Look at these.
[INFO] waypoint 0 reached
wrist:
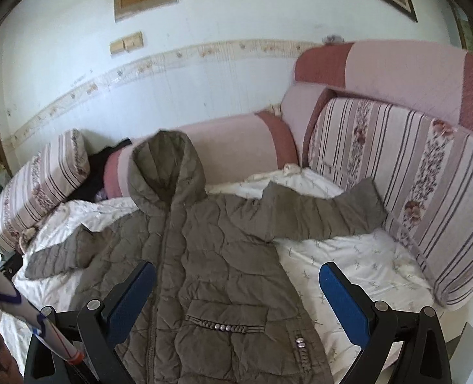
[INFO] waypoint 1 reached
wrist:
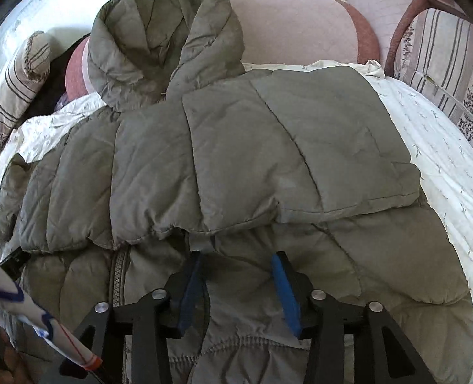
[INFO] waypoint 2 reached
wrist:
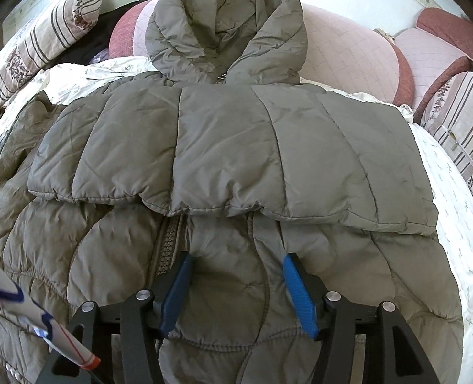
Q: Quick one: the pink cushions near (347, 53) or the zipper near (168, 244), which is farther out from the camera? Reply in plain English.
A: Depth comparison of the zipper near (168, 244) and the pink cushions near (347, 53): the farther is the pink cushions.
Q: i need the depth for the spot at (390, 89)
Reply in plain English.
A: Measured from the camera, the spot at (390, 89) is 336 millimetres away.
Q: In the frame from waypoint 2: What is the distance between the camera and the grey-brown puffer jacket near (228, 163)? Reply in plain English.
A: Measured from the camera, the grey-brown puffer jacket near (228, 163) is 119 millimetres away.
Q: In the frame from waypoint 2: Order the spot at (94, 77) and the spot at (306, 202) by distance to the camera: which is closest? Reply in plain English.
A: Comparing the spot at (94, 77) with the spot at (306, 202), the nearer to the camera is the spot at (306, 202).
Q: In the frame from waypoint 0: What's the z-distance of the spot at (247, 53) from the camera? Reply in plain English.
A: Looking through the camera, the spot at (247, 53) is about 807 millimetres away.
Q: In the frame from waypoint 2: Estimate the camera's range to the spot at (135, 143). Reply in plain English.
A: The range from the camera to the spot at (135, 143) is 121 millimetres.
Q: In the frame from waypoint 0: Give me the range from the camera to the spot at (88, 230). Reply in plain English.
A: The spot at (88, 230) appears at a camera distance of 520 millimetres.
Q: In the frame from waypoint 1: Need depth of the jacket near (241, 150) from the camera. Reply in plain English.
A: The jacket near (241, 150) has a depth from the camera of 129 millimetres.
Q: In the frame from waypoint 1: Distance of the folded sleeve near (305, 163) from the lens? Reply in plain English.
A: Measured from the camera, the folded sleeve near (305, 163) is 123 millimetres away.
